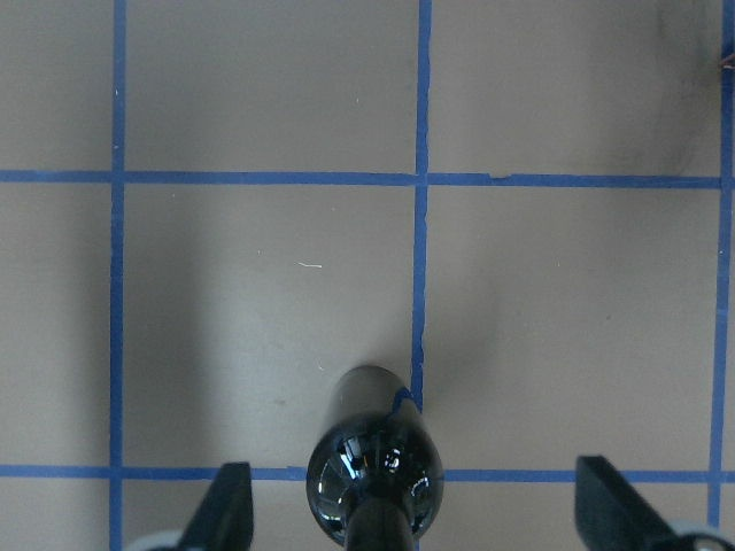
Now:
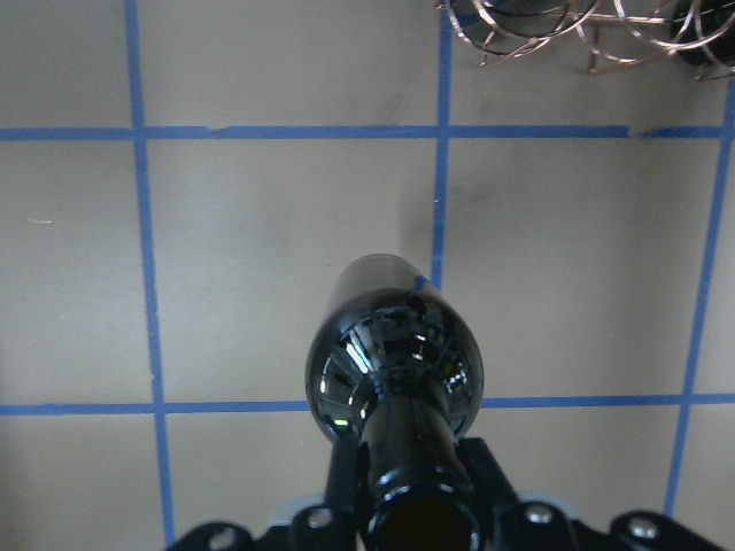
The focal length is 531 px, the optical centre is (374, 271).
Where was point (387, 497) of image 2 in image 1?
moved
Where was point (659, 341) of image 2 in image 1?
out of view
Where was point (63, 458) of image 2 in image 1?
hidden
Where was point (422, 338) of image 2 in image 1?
moved
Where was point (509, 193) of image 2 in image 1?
out of view
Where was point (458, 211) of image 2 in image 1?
out of view
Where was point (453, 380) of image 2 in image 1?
moved
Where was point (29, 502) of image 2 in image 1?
out of view
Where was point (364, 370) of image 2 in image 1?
moved
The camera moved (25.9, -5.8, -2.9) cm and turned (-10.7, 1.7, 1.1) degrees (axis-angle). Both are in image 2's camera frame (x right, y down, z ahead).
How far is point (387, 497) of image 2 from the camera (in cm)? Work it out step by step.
Same point in image 1: it moved, so can't triangulate
Estimated depth ≈ 11.7 cm
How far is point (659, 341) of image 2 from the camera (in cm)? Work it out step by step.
Same point in image 1: out of view, so can't triangulate
Estimated depth ≈ 48.3 cm
